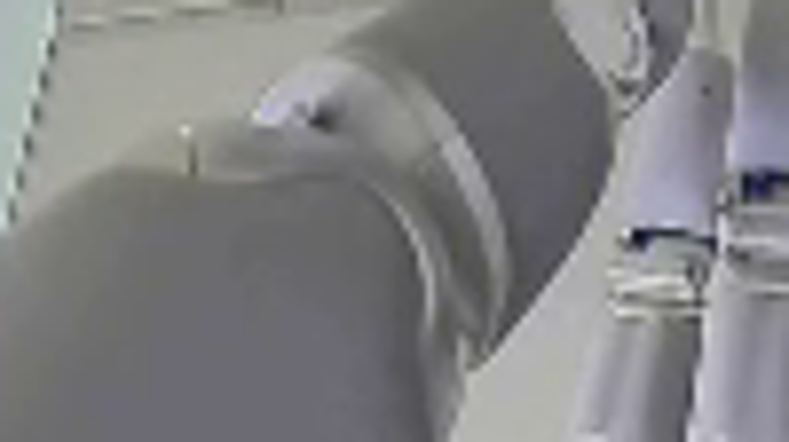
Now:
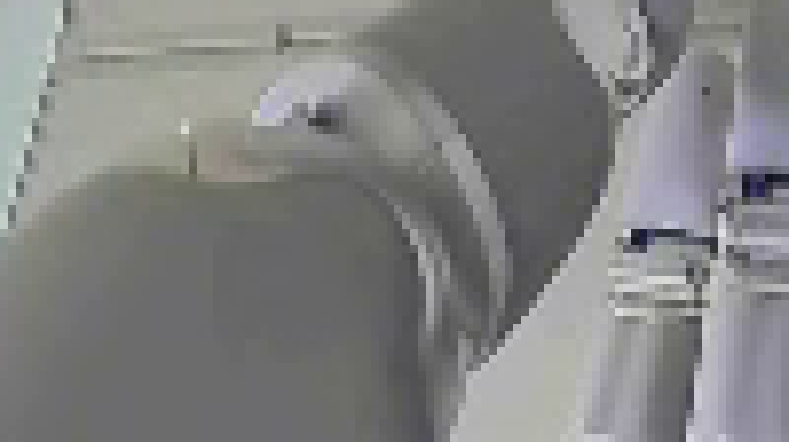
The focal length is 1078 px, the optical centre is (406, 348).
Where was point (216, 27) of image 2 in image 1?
out of view
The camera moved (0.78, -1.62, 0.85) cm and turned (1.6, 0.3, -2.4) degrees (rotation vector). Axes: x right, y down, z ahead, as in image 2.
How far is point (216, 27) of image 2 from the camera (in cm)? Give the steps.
In image 1: out of view, so can't triangulate
Estimated depth ≈ 133.8 cm
